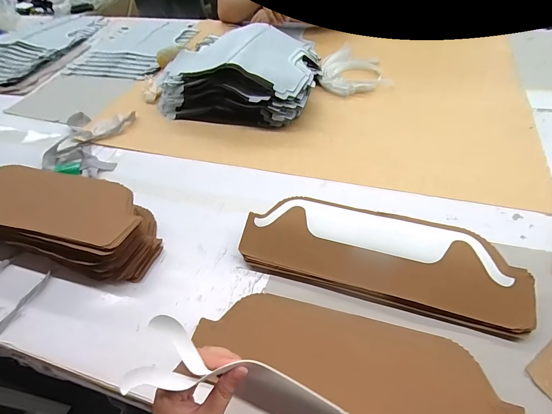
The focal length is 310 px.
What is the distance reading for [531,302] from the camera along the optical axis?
409 mm

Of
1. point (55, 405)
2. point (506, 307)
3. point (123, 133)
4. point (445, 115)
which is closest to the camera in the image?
point (506, 307)

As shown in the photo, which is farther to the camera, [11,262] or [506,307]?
[11,262]

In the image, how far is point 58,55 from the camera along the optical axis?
3.778ft

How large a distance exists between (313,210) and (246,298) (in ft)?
0.59

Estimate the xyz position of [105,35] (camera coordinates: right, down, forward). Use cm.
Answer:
(-67.9, -68.3, 124.2)

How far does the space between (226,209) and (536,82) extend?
828mm

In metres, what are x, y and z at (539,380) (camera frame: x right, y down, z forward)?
(0.319, 0.211, 0.372)

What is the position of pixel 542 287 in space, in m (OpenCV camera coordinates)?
(0.394, 0.119, 0.453)

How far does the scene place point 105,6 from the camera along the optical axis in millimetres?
1581

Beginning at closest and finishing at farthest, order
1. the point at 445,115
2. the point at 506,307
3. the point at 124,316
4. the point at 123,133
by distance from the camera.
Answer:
1. the point at 506,307
2. the point at 124,316
3. the point at 445,115
4. the point at 123,133

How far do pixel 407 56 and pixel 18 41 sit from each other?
4.472ft

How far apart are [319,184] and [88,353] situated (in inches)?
18.88

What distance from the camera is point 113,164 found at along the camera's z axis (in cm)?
71.2

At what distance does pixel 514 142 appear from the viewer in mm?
635

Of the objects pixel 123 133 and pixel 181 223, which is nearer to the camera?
pixel 181 223

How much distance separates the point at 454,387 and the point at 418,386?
0.04m

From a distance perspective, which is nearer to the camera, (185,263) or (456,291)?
(456,291)

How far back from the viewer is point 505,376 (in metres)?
0.39

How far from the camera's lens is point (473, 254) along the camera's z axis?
44.6 centimetres

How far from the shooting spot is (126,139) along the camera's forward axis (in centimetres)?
79.8

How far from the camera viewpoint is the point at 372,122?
730 millimetres

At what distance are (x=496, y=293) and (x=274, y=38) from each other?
2.525 ft
